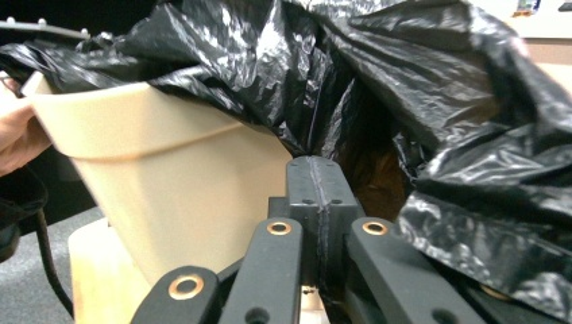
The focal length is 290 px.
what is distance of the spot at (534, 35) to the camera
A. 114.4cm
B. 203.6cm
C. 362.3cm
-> A
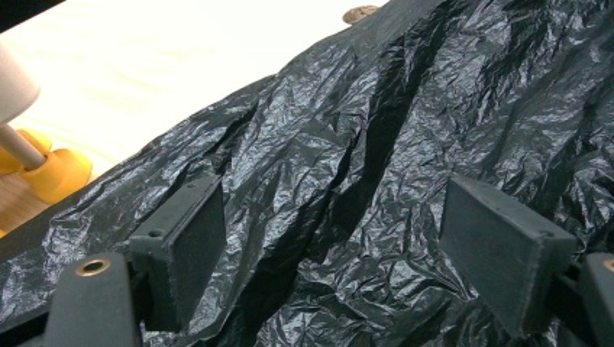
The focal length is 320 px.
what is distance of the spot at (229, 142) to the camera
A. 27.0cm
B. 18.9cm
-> B
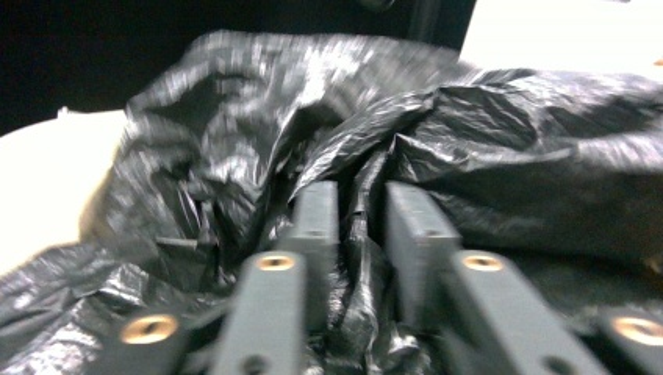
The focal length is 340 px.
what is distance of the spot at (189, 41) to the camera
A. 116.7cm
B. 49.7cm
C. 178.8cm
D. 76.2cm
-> A
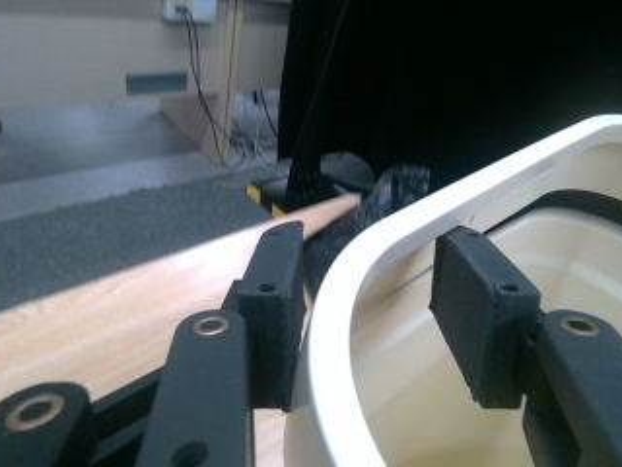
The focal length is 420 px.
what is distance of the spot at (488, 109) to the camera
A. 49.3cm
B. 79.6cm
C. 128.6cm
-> C
